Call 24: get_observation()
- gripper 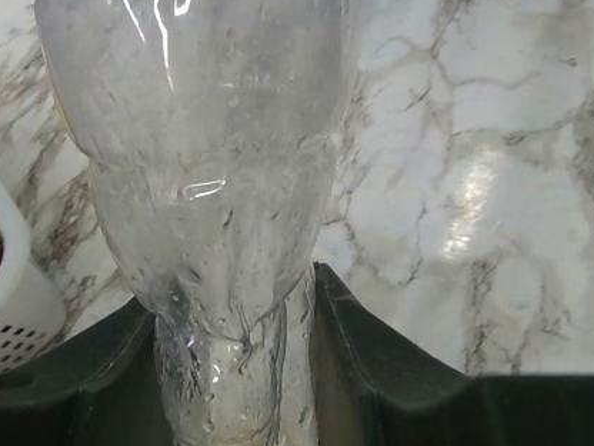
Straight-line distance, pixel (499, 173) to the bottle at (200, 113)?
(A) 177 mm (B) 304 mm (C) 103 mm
B
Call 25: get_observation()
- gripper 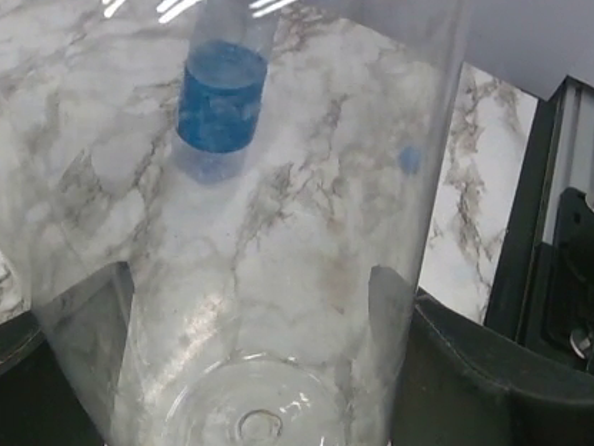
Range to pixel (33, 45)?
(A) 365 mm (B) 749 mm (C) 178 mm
A
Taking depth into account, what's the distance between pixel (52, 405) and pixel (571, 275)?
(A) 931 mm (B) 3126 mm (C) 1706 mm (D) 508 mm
D
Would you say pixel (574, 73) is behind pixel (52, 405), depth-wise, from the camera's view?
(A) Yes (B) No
A
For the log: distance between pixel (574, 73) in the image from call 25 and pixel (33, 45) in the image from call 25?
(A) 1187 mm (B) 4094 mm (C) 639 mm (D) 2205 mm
C
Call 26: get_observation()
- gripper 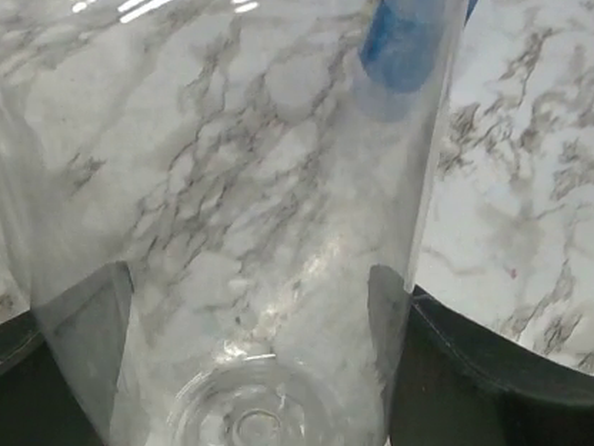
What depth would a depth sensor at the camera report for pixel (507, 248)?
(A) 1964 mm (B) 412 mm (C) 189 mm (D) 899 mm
B
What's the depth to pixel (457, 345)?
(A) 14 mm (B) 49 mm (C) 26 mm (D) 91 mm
D
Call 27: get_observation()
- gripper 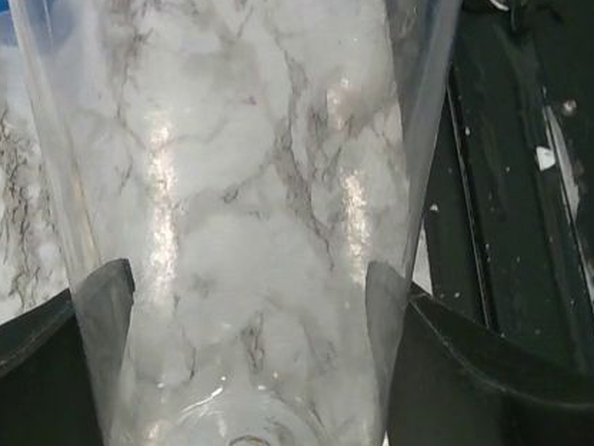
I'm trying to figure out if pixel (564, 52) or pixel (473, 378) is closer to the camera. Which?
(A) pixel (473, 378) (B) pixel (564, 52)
A
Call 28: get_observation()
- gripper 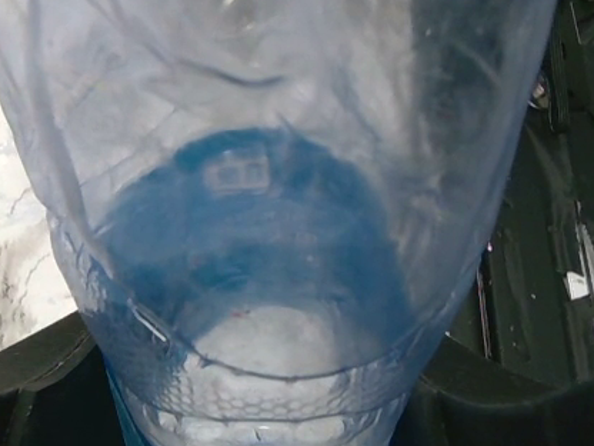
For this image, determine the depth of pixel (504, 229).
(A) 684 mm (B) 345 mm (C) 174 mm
B
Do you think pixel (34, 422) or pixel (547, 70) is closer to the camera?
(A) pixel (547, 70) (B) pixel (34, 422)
B
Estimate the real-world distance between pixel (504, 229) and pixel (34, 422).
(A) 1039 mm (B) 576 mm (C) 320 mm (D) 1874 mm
C
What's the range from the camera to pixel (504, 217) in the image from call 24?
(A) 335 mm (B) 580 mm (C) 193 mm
A
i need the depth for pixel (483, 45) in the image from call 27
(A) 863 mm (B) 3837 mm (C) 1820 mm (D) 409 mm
D
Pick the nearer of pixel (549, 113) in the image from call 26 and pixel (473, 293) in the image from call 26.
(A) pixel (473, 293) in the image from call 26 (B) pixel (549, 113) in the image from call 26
A
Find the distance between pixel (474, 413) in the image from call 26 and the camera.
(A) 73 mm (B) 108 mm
A
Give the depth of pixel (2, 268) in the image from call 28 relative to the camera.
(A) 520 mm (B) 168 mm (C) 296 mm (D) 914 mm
C
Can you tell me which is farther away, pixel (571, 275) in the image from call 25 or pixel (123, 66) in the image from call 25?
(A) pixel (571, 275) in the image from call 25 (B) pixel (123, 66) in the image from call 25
A
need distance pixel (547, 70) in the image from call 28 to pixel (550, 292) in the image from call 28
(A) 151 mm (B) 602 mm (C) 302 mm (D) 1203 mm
A
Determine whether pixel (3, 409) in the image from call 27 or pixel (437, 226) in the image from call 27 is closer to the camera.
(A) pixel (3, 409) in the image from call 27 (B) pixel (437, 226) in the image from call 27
A
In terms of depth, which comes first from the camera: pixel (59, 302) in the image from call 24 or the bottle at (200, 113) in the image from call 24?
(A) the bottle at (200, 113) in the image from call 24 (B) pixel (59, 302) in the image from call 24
A
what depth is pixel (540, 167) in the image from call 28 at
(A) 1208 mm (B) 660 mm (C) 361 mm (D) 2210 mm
C
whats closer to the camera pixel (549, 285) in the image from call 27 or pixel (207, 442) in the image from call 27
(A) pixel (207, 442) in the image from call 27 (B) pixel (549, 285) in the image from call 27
A
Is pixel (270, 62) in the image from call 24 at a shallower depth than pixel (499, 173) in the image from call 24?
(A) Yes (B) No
A
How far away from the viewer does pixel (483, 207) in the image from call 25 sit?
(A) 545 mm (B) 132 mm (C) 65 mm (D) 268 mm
A
